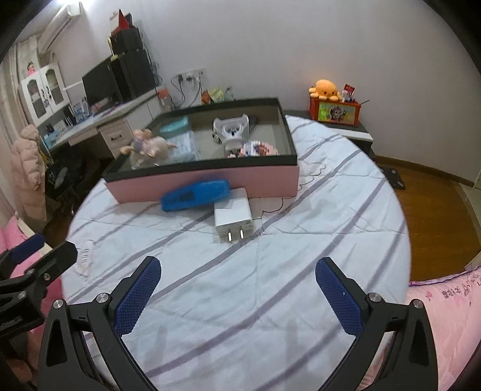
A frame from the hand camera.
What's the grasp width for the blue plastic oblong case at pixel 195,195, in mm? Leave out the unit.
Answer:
28
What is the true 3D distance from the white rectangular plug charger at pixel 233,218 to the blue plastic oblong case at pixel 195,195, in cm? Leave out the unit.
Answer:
5.4
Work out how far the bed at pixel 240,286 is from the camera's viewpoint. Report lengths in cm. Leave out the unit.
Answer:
15.8
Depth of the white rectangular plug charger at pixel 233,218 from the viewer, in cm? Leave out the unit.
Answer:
18.9
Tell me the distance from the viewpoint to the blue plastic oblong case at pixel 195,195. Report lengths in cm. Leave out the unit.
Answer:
20.9
